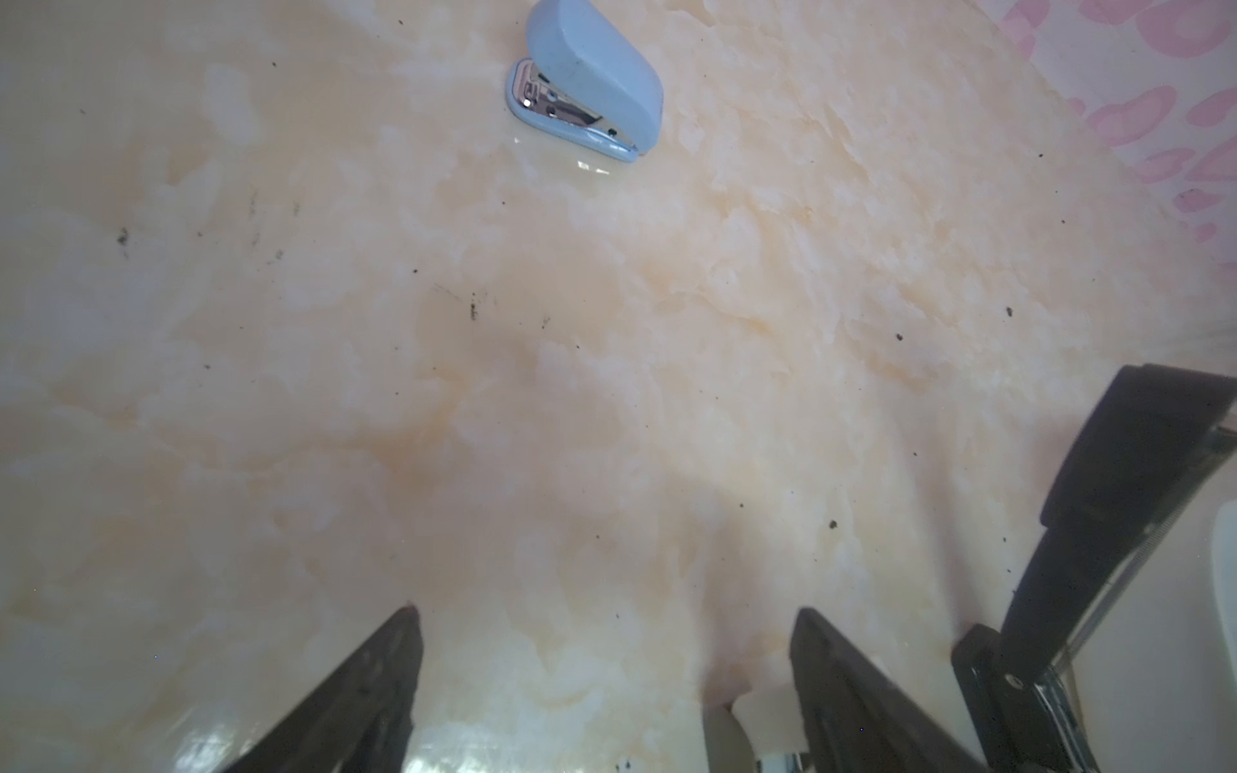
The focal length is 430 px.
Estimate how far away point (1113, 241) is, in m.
0.387
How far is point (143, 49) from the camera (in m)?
0.130
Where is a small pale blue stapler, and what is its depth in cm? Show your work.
Location: (586, 89)
Edges: (529, 51), (661, 103)
Size in pixels = sqrt((661 - 529)**2 + (103 - 51)**2) = 142 px
Actual size ~ 5.3 cm
Depth = focal length * actual size / size in pixels = 430 * 5.3 / 142 = 16.0 cm
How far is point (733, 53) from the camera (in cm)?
23.3
